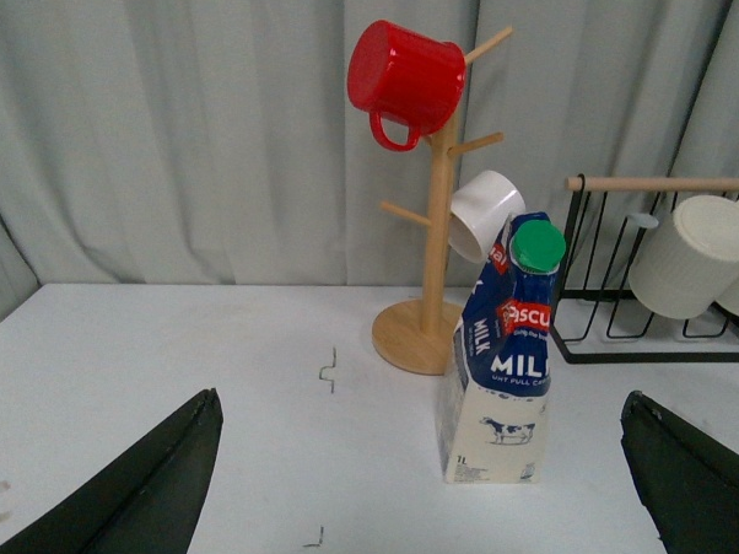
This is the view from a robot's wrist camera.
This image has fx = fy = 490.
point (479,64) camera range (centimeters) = 46.9
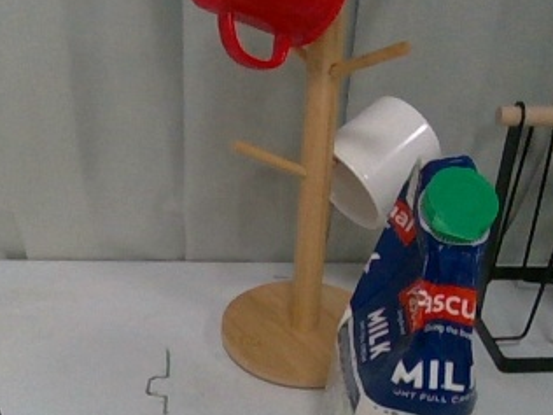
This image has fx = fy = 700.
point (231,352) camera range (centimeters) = 50.1
